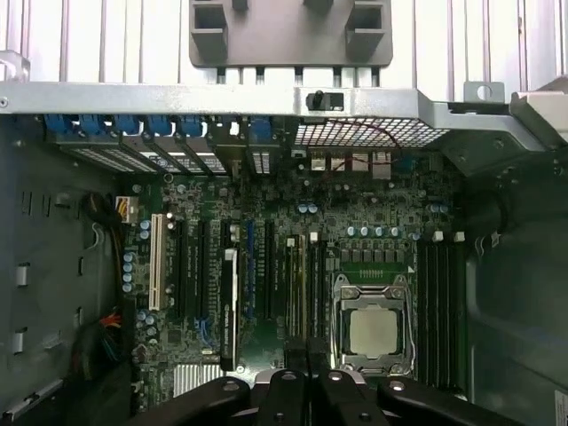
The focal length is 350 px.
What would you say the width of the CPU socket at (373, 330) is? 2.9 inches
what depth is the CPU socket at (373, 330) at 12.6 inches
